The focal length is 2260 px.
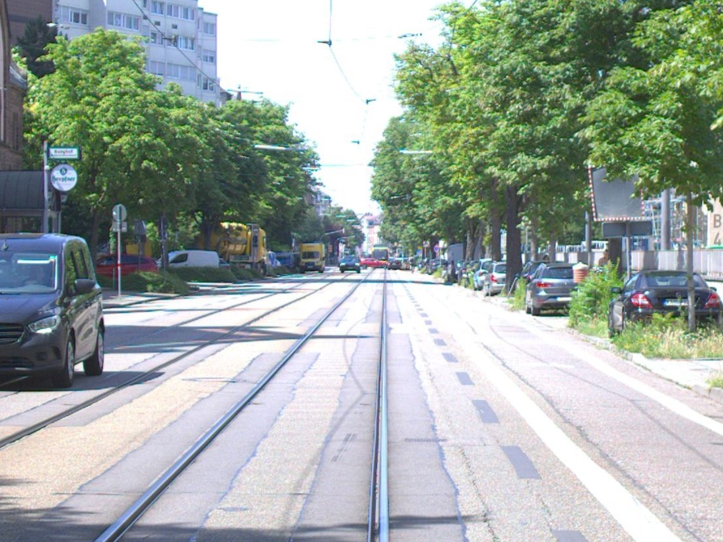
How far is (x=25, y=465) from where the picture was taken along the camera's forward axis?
16614mm

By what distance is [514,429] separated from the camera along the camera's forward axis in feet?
68.3

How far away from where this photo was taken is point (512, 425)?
2148 centimetres

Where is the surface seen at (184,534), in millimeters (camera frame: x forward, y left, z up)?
(12596, 984, -1454)

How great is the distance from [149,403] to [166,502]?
9.42 metres

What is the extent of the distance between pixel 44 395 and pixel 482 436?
22.6ft

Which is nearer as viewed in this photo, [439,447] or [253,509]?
[253,509]

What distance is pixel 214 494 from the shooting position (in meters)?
14.7

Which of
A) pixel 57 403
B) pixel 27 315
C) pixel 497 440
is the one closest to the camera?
pixel 497 440

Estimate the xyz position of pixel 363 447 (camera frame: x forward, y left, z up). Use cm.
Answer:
(1860, -2, -144)

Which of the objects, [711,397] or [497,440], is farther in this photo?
[711,397]

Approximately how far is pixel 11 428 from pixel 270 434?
95.2 inches

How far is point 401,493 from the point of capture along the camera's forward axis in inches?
597

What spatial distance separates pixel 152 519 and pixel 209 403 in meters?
10.7

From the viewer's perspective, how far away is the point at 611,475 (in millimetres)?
16392

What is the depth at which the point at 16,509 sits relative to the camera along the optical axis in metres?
13.7

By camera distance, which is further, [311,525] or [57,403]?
[57,403]

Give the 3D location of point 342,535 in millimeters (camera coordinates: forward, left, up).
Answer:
(12551, 105, -1456)

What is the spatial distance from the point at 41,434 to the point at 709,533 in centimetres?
824

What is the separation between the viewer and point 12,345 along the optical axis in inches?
1018

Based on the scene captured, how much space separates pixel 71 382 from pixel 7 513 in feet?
45.9

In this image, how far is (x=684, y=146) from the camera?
120 feet

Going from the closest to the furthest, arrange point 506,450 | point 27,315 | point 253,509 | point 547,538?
1. point 547,538
2. point 253,509
3. point 506,450
4. point 27,315
